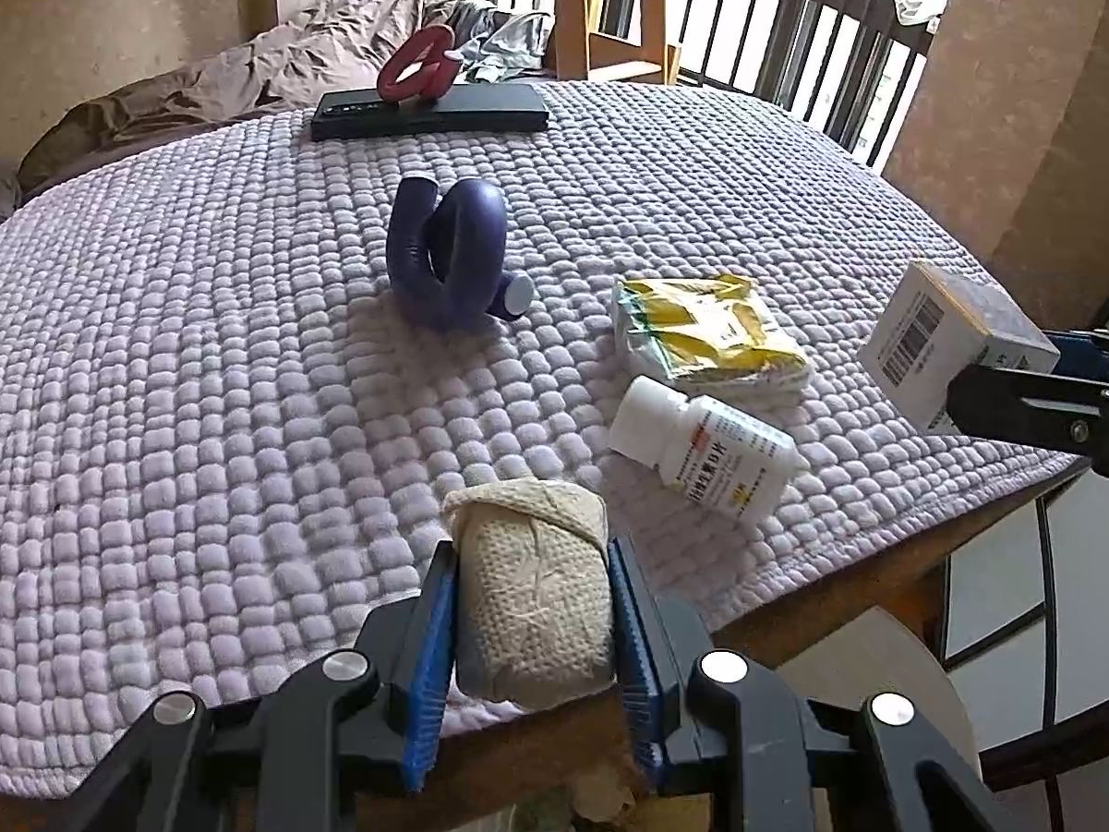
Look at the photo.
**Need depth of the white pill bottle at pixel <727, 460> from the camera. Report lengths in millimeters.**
I'd say 150 mm.

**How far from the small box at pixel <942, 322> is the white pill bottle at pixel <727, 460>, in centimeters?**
About 7.1 cm.

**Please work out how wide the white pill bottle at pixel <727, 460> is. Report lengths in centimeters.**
I'd put it at 2.8 cm.

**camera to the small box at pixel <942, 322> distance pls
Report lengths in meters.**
It's about 0.115 m away.

